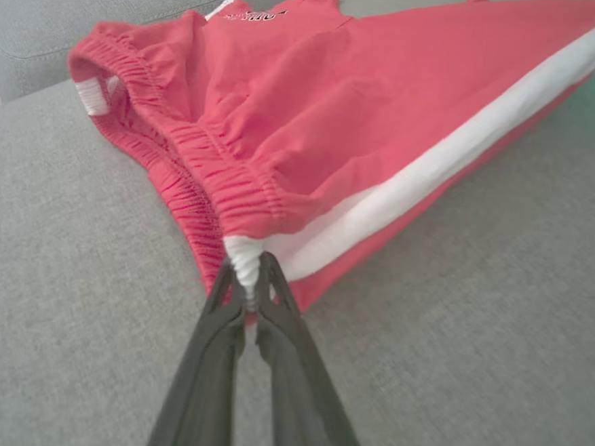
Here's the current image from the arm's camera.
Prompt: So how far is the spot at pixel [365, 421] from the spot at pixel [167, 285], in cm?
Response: Estimated: 9.7 cm.

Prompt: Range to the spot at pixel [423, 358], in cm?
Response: 13.7 cm.

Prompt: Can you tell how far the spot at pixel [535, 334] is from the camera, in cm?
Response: 14.7 cm, roughly.

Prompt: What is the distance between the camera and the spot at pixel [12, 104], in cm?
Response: The depth is 23.8 cm.

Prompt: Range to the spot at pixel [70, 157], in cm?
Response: Roughly 18.9 cm from the viewpoint.

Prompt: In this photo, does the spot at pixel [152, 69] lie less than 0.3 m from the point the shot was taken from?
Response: Yep

